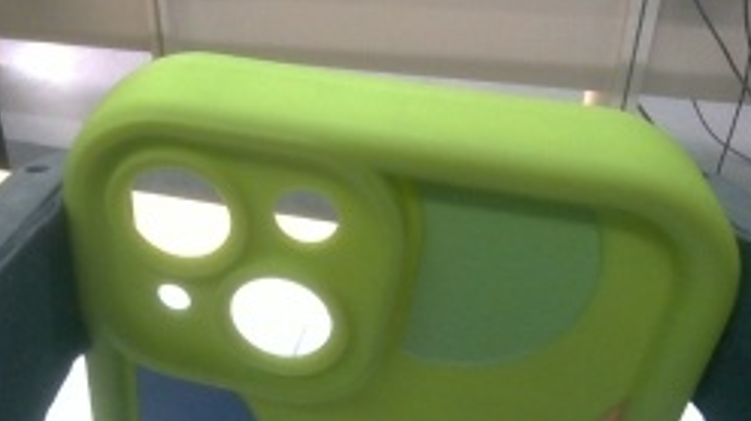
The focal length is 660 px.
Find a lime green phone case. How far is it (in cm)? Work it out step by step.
Pixel: (425, 319)
Opposite edges: (80, 277), (737, 277)
Apparent size = 737 - 80 = 657 px
True size ≈ 7.7 cm
Distance = focal length · true size / apparent size = 660 · 7.7 / 657 = 7.7 cm
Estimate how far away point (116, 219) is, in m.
0.081
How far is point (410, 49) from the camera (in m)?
1.662
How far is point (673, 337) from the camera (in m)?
0.073
